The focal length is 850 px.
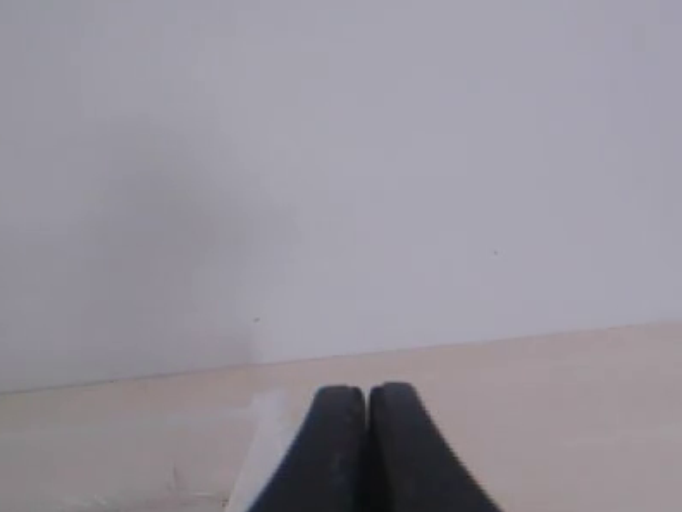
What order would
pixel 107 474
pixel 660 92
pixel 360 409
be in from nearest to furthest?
pixel 360 409
pixel 107 474
pixel 660 92

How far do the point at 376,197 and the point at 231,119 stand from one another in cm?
13.1

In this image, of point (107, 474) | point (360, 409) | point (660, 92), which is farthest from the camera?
point (660, 92)

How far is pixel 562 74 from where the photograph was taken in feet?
2.109

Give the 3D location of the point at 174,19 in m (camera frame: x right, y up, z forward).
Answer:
(-0.126, 0.179, 0.637)

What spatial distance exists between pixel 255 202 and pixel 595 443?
31.6 centimetres

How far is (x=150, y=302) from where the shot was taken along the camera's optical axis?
0.728m

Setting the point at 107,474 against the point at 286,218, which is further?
the point at 286,218

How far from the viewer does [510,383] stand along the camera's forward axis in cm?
65.4

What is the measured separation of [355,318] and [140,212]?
0.657 ft

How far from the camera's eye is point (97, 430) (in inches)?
21.53

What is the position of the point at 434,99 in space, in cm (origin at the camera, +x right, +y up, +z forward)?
(7.3, 12.2, 65.4)

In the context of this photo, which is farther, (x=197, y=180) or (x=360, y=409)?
(x=197, y=180)

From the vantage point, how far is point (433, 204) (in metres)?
0.687

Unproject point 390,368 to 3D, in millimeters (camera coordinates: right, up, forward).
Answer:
(40, -92, 703)

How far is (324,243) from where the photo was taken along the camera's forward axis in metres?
0.704

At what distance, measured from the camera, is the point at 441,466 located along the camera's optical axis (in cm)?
9.3

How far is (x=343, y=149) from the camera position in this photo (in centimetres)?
67.2

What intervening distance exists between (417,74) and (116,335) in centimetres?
34.0

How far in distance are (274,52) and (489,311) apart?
280 mm

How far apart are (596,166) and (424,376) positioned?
0.709 ft

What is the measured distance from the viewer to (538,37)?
63.3cm
